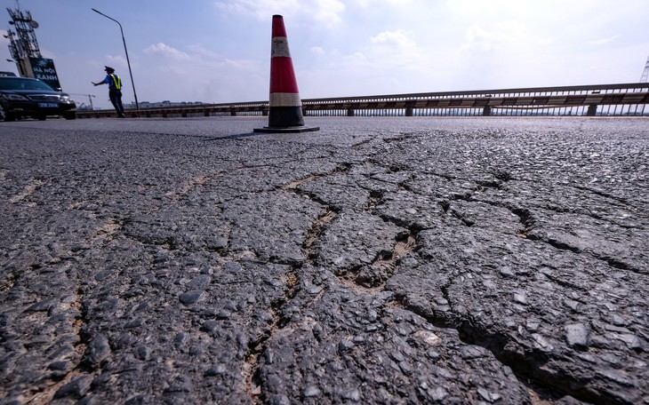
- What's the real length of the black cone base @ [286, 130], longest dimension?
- It comes to about 0.40 m.
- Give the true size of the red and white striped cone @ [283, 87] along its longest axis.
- It measures roughly 0.71 m.
